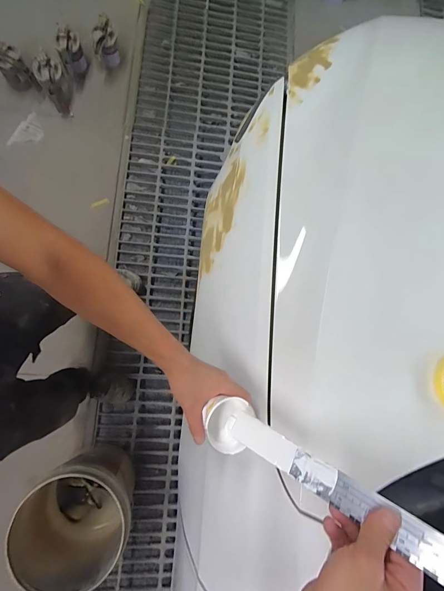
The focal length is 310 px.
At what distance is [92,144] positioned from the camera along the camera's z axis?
1378mm

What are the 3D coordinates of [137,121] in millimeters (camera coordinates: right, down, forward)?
(-394, -810, 1445)

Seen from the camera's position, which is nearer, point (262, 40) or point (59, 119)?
point (59, 119)

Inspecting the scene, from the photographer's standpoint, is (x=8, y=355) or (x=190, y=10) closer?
(x=8, y=355)

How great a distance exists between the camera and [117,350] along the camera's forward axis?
4.164 ft

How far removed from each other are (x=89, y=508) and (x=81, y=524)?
0.162 ft

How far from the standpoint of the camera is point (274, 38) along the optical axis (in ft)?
5.28

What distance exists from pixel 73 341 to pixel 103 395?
233mm

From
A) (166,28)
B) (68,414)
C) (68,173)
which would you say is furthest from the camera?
(166,28)

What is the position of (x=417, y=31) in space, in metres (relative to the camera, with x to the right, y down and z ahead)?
(0.508, -0.687, 0.808)

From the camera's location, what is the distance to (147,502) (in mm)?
1219

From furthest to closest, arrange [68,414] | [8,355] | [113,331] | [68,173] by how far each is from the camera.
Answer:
[68,173] > [68,414] > [8,355] > [113,331]

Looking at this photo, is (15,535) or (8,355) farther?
(15,535)

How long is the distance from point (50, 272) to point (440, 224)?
87.17 inches

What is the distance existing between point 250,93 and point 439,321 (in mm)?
2103

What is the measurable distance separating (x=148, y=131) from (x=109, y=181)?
31.1cm

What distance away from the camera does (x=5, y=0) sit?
141.3 cm

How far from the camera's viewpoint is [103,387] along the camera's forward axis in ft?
3.91

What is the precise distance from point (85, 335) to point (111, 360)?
14.3 centimetres

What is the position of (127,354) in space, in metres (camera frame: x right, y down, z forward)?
(-0.386, 0.243, 1.274)

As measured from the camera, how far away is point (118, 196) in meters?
1.36

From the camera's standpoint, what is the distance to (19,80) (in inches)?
51.76

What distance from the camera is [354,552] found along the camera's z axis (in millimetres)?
252
